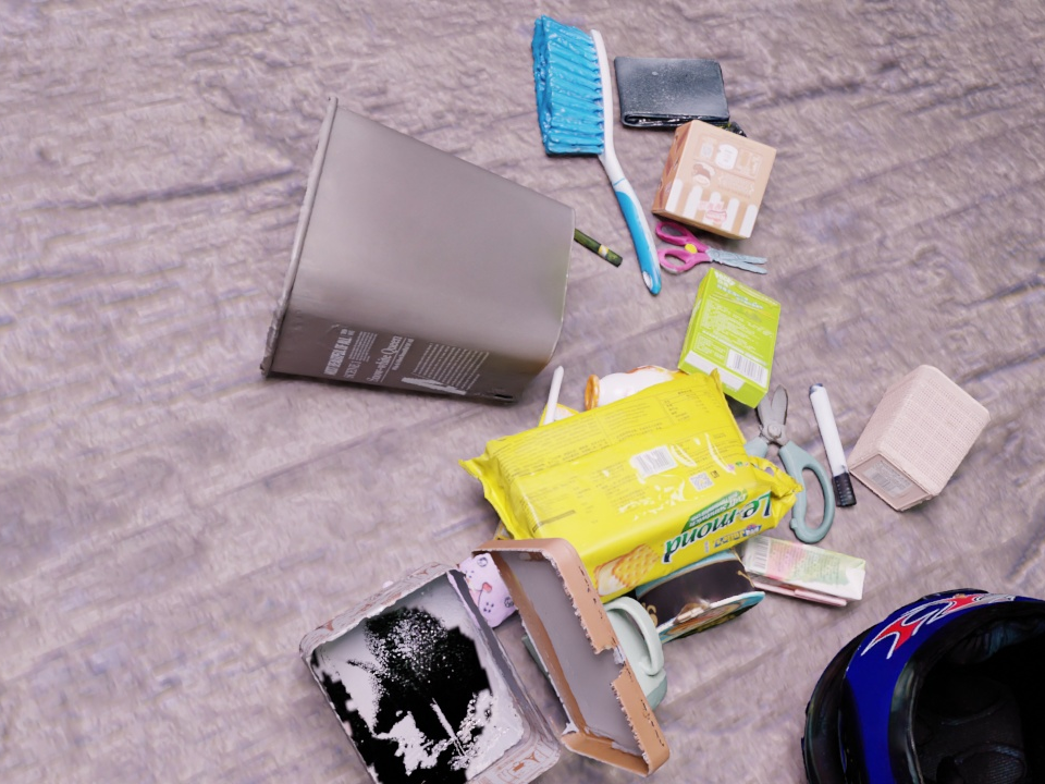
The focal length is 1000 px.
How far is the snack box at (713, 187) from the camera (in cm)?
102.6
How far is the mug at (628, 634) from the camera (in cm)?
81.5
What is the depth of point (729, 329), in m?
0.97
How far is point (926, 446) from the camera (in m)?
0.96
